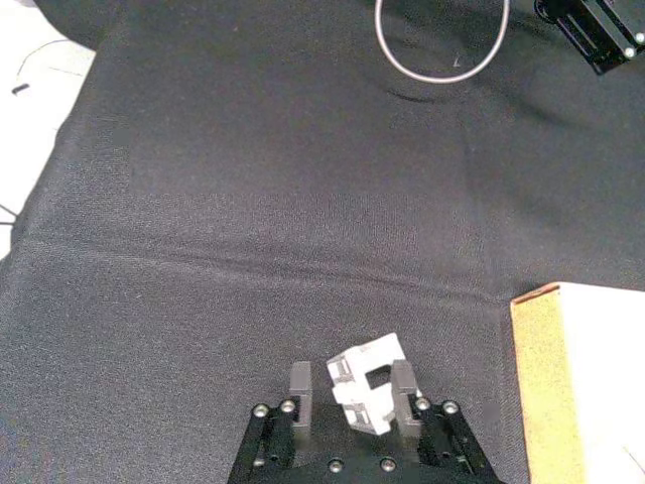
Which is closer to the camera if you compare the angle iron at (365, 391) and the surface at (133, 111)?
[a] the angle iron at (365, 391)
[b] the surface at (133, 111)
=> a
Between the surface at (138, 328) and the surface at (406, 161), which is at greater depth?
[a] the surface at (406, 161)
[b] the surface at (138, 328)
=> a
Which is closer to the camera if you compare the surface at (349, 355) and the surface at (461, 260)?
[a] the surface at (349, 355)
[b] the surface at (461, 260)
=> a
Find out if the surface at (130, 57) is farther than 10 centimeters from the camera
[a] No
[b] Yes
=> b
Is the surface at (345, 219) out past 40 centimeters from the camera?
[a] Yes
[b] No
=> b
